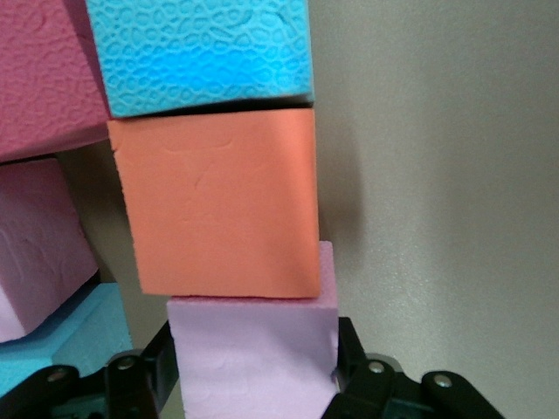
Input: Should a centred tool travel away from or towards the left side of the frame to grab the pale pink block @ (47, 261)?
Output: Towards
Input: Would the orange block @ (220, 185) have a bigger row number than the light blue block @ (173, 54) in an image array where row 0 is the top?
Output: Yes
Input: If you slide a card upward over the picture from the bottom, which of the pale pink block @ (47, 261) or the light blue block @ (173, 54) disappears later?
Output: The light blue block
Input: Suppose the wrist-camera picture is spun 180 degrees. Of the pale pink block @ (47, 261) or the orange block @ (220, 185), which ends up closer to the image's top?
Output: The pale pink block
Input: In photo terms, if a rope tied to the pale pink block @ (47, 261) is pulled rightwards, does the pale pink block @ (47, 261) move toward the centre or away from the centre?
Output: Toward the centre
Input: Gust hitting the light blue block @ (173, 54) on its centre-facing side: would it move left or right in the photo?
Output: Left
